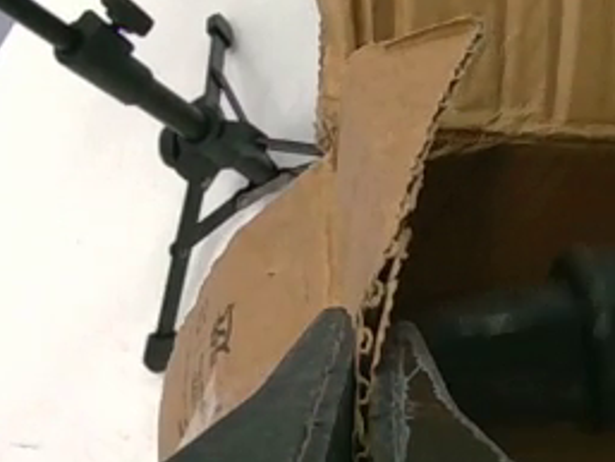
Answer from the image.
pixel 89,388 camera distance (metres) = 0.556
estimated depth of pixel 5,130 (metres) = 0.652
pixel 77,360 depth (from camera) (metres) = 0.566
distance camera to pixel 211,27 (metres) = 0.574
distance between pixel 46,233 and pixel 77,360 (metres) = 0.083
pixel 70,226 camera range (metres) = 0.599
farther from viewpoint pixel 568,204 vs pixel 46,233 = pixel 46,233
